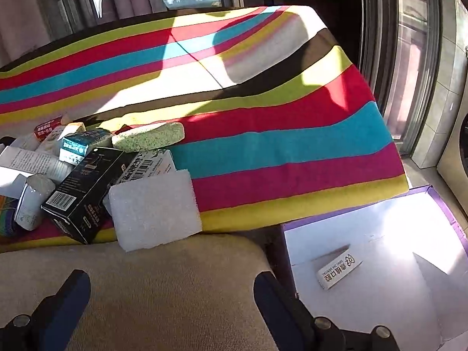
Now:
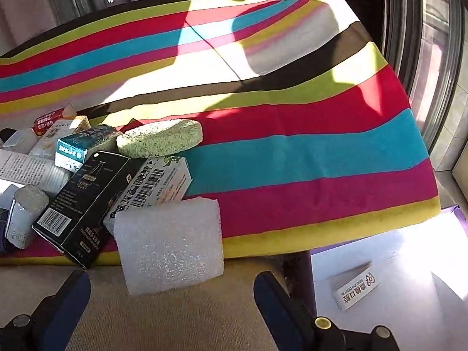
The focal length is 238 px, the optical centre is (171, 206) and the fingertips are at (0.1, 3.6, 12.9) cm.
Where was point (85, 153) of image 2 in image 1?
[86, 149]
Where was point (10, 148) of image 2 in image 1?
[18, 147]
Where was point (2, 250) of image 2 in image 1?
[10, 232]
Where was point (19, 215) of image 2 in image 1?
[30, 197]
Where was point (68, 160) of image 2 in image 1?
[71, 154]
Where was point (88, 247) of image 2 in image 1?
[89, 223]
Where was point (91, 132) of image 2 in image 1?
[90, 133]
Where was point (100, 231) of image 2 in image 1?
[99, 210]
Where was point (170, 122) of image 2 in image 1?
[157, 124]
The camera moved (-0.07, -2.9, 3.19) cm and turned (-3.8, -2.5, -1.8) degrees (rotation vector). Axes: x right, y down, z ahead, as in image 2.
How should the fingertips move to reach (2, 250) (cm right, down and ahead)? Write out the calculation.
In image 1: (10, 232)
Lens distortion: too large to triangulate
Depth ≈ 16.0 cm
Right of the camera ≈ -14.1 cm
Down from the camera ≈ 3.7 cm
Offset = (right, down, depth) - fingertips = (-14.1, 3.7, 16.0) - (0.1, 3.6, 12.9) = (-14.2, 0.1, 3.1) cm
Would the fingertips close on that exact spot? no
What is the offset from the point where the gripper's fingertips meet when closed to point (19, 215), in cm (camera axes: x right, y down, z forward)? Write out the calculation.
In image 1: (30, 197)
Lens distortion: large, but it has little effect on this depth
Corrected for the turn = (30, 197) rotated by (3.8, 2.5, 1.8) degrees = (44, 177)
Shift in y = 177 - 215 = -38 px
Pixels from centre = 177 - 206 = -29 px
Depth = (focal length · move down - pixels from centre · move ahead) / shift = (238 · (-2.9) - (-29) · 3.19) / (-38) = (-690.2 - (-92.51)) / (-38) = -597.69 / (-38) = 15.7 cm
Right of the camera ≈ -11.7 cm
Down from the camera ≈ 0.7 cm
Offset = (right, down, depth) - fingertips = (-11.7, 0.7, 15.7) - (0.1, 3.6, 12.9) = (-11.8, -2.9, 2.8) cm
Would the fingertips close on that exact spot? no
